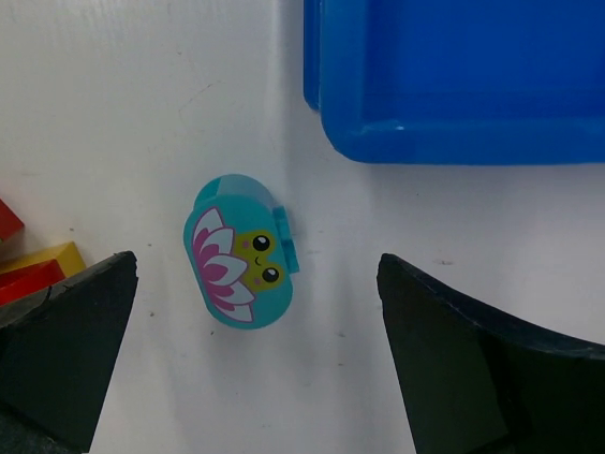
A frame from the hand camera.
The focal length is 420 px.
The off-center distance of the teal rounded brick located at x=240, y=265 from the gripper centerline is 0.7 centimetres left.
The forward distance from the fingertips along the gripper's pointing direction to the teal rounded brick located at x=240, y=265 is 1.1 centimetres.
